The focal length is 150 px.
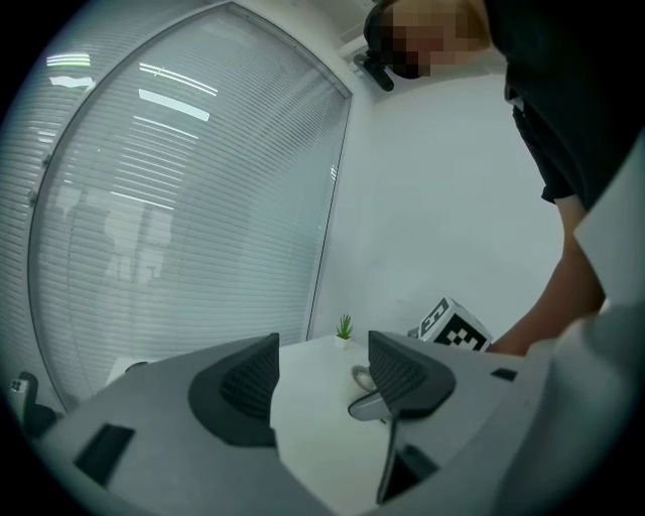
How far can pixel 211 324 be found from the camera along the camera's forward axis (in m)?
0.425

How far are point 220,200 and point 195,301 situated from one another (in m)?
0.338

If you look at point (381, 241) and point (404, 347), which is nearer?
point (404, 347)

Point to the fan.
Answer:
(362, 381)

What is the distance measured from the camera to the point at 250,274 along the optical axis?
0.528m

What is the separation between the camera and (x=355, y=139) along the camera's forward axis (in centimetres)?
80.2

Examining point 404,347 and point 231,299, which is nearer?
point 404,347

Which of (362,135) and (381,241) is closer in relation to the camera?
(381,241)

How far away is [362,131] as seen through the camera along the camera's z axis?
2.568 feet

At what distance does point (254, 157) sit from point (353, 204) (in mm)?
502

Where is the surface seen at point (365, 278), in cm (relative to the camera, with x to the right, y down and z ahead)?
(19.1, 9.6, 66.8)

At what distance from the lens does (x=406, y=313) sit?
560mm

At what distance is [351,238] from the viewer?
0.731 m

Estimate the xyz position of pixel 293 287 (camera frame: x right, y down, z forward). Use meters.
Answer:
(-0.131, 0.136, 0.668)

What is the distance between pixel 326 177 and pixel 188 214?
63.0cm

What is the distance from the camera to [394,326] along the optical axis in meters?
0.574

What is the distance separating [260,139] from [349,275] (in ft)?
2.286

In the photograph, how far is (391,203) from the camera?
0.650 metres
